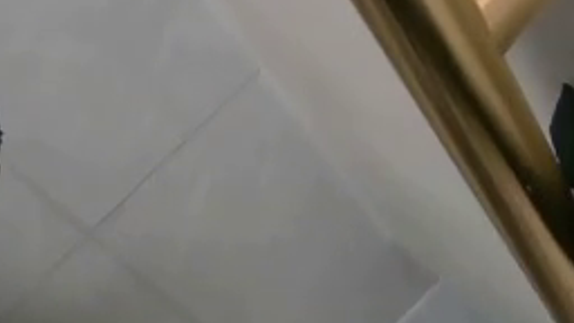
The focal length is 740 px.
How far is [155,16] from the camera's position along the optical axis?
1.893 ft

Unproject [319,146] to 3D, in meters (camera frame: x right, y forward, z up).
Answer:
(0.029, 0.706, 0.014)

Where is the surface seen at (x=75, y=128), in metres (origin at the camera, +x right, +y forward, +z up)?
(-0.175, 0.589, 0.027)

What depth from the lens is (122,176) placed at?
0.63 meters

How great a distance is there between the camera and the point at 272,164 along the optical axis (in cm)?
69.0

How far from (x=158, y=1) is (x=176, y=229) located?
217 mm

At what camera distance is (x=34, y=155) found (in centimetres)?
58.4

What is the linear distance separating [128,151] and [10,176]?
100mm

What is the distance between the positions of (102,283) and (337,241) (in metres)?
0.24

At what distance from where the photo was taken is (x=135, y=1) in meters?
0.56

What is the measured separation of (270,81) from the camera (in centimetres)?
65.0

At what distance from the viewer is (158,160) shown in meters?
0.64

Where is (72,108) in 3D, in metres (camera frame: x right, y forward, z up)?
(-0.174, 0.580, 0.043)

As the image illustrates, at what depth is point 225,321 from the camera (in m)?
0.75

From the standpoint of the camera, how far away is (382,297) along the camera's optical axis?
0.83 metres
